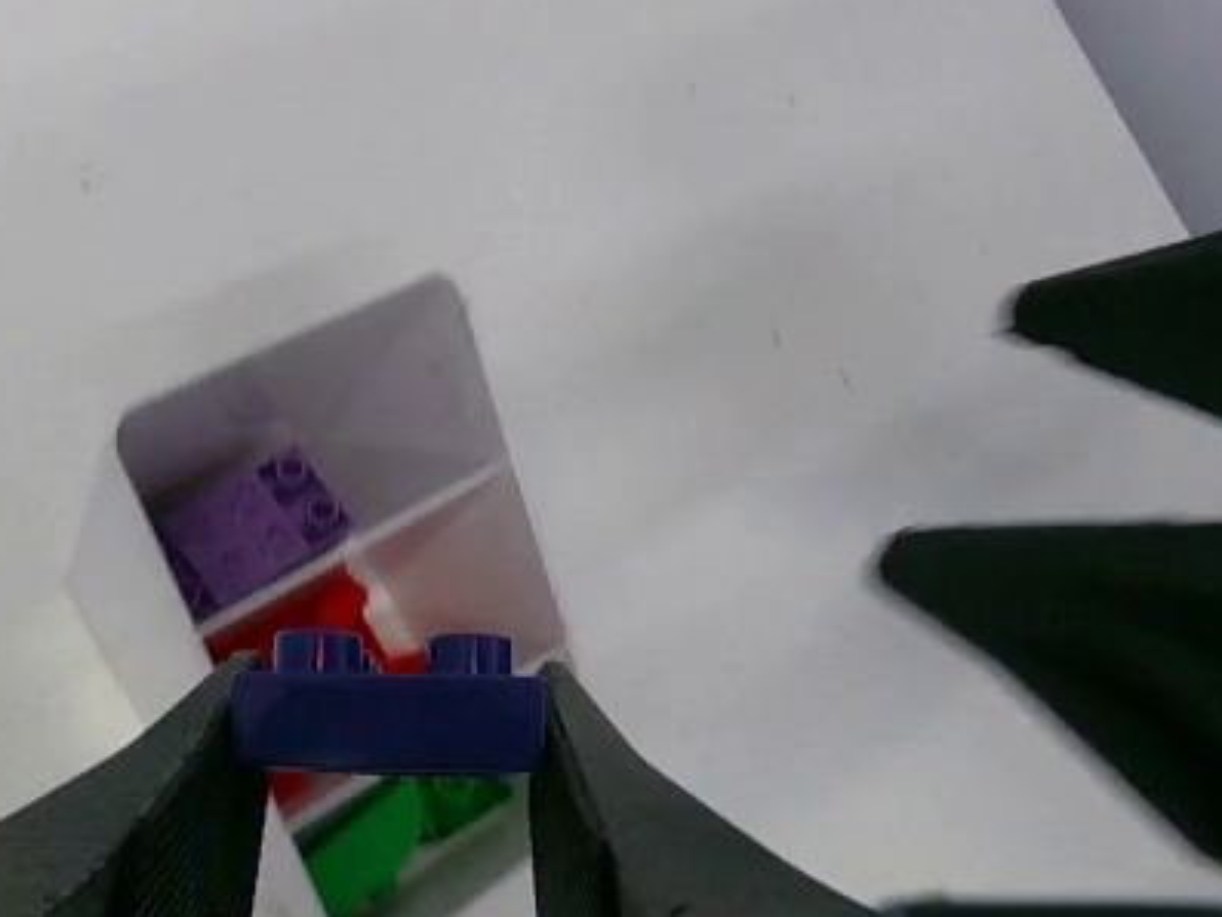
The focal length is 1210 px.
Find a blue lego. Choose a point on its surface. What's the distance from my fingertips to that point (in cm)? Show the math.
Where the fingertips would meet: at (397, 677), depth ≈ 14.9 cm
Blue lego: at (466, 718), depth ≈ 11.8 cm
Forward = object depth − fingertip depth = 11.8 − 14.9 = -3.1 cm
Right of the fingertips ≈ 0.8 cm
Down from the fingertips ≈ 0.0 cm
Total distance = √(forward² + right² + down²) = √((-3.1)² + 0.8² + 0.0²) = 3.2 cm
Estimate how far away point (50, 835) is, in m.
0.09
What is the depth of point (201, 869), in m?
0.10
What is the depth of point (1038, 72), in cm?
61.2
